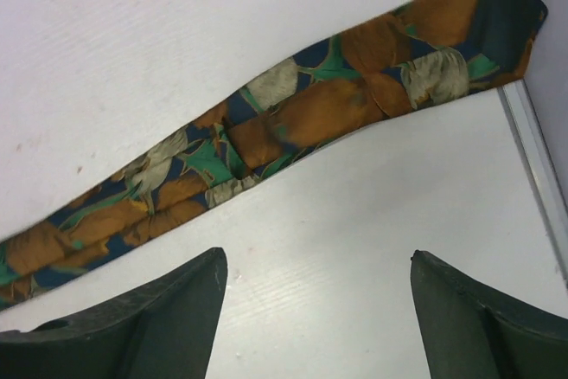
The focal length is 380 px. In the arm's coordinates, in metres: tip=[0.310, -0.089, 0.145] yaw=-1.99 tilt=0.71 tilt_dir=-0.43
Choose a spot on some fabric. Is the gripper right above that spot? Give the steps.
Fabric: at (441, 49)
Where the gripper would land: (317, 202)
Offset right in the image ≈ 0.089 m
Offset up in the image ≈ 0.112 m
Image right, in the arm's axes = (cos(yaw), sin(yaw)) = (cos(-1.99), sin(-1.99)) = (-0.407, -0.913)
Image up, in the arm's axes = (-sin(yaw), cos(yaw)) = (0.913, -0.407)
Move = offset right · image right + offset up · image up = 0.089 · (-0.407, -0.913) + 0.112 · (0.913, -0.407) = (0.066, -0.127) m
New position = tip + move = (0.310, -0.089) + (0.066, -0.127) = (0.376, -0.216) m
Distance to move = √(0.066² + (-0.127)²) = 0.143 m
Lined up (within 0.02 m)? 0.143 ≥ 0.02, so no
